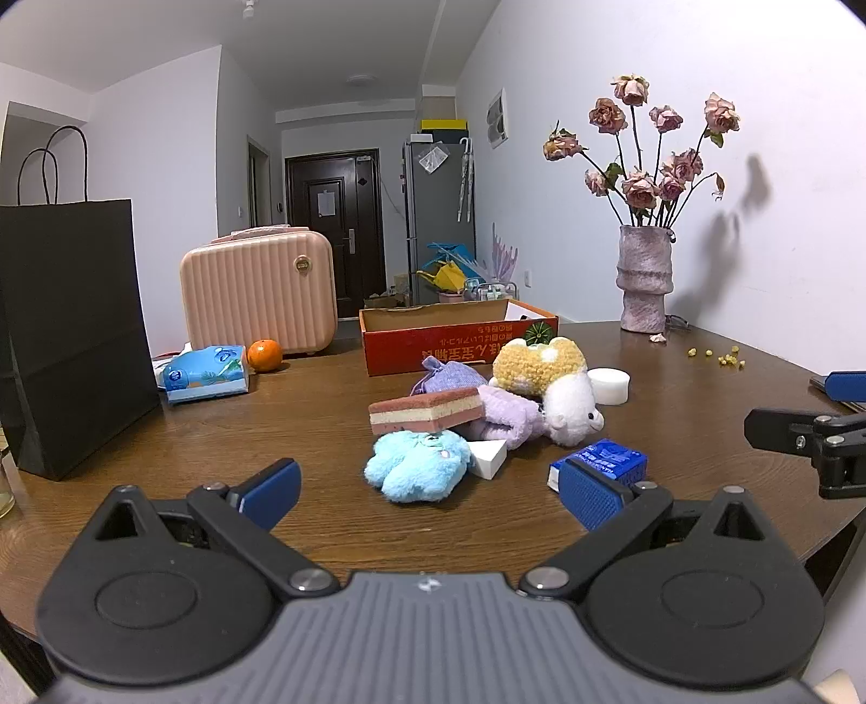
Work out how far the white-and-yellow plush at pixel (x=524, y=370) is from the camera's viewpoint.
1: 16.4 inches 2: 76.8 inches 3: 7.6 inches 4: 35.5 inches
1
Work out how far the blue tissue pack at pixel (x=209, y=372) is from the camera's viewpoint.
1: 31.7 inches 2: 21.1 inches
2
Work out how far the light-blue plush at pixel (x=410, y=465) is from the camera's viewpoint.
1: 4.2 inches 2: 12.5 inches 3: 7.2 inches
2
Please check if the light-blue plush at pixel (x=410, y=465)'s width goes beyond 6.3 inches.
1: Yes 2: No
2
